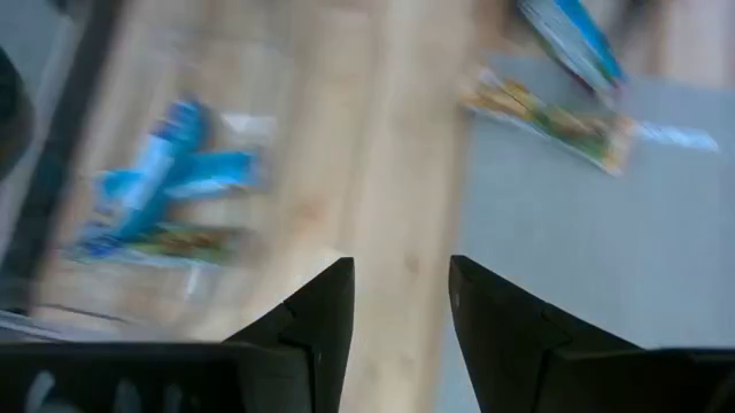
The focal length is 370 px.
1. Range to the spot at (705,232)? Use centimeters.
about 29.1 centimeters
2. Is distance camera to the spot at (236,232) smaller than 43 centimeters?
yep
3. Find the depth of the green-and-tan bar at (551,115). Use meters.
about 0.299 meters
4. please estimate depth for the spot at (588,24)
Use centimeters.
about 30.1 centimeters
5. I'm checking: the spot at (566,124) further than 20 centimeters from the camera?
yep
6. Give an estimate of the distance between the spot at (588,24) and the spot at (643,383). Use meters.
about 0.346 meters
